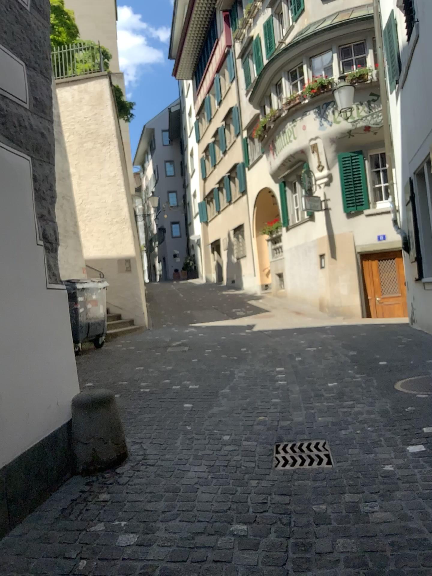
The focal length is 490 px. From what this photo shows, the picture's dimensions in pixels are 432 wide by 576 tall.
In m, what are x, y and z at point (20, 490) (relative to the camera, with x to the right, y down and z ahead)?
(-1.05, 1.09, 2.59)

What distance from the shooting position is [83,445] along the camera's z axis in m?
3.12

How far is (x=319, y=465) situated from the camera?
118 inches

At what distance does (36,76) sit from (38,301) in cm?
149

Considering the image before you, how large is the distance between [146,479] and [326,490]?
1.07 m

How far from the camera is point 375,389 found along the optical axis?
4594 millimetres

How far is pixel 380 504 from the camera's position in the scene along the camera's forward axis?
245 cm

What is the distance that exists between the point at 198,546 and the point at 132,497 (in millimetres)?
647

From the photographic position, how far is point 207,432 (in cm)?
375

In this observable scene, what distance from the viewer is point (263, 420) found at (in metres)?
3.95

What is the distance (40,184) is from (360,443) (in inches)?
108

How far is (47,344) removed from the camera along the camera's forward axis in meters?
3.05

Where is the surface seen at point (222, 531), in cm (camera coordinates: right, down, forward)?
(3, 117, 233)

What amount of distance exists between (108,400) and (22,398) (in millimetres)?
691

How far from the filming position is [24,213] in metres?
2.90

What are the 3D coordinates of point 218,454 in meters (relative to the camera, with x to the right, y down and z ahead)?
(0.01, 1.14, 3.29)

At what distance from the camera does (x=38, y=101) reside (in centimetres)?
318
